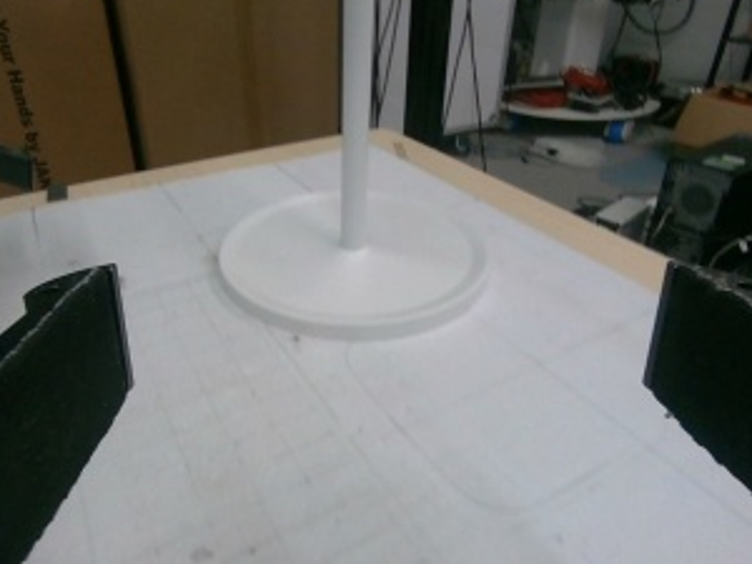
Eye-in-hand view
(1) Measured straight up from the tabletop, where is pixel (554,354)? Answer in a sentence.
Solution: Its height is 0.0 inches.
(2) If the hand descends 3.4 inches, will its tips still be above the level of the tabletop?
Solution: Yes
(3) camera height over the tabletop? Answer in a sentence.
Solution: The camera is at 8.5 inches.
